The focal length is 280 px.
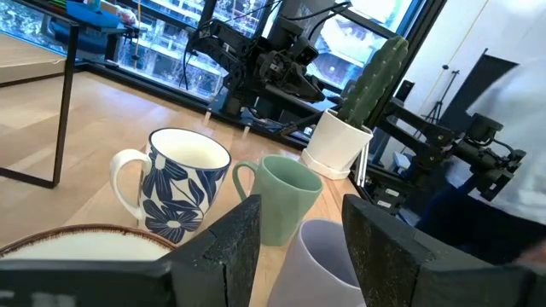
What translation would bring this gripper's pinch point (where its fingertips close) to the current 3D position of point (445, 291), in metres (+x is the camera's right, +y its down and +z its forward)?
(0.021, 0.006, -0.059)

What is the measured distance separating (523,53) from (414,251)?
11.564 feet

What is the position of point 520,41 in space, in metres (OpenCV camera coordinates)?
(2.295, -1.077, 2.559)

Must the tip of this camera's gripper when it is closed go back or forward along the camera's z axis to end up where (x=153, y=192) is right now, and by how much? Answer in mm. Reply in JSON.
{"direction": "forward", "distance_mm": 155}

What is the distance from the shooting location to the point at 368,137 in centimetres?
66.0

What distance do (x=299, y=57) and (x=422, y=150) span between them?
0.483 m

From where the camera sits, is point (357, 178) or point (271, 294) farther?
point (357, 178)

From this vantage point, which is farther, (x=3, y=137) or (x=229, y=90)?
(x=229, y=90)

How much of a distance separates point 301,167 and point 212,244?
0.338 meters

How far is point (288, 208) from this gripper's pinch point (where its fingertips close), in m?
0.237

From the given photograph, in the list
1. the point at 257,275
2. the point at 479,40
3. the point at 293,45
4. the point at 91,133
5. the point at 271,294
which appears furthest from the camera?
the point at 479,40

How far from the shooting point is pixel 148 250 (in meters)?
0.151

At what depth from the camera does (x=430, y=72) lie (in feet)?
9.528

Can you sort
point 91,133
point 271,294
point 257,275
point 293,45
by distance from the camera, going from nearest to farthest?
1. point 271,294
2. point 257,275
3. point 91,133
4. point 293,45

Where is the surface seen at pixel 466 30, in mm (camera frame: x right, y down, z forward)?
(1901, -1257, 2721)

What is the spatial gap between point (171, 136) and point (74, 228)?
0.569 feet

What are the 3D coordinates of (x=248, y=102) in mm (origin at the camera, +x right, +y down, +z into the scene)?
(-73, -145, 749)

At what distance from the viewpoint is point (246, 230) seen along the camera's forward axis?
0.247 feet

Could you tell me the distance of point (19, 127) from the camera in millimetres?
378

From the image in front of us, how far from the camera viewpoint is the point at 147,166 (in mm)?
260

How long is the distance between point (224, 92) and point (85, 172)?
507mm

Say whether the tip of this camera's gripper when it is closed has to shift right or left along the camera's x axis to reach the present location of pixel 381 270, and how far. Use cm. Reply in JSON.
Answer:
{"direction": "right", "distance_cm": 1.9}

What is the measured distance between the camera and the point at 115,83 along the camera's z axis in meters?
0.685

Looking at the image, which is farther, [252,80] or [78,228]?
[252,80]

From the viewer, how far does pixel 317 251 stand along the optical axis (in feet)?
0.934

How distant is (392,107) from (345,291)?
2.154 ft

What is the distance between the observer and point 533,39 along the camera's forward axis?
2520 millimetres
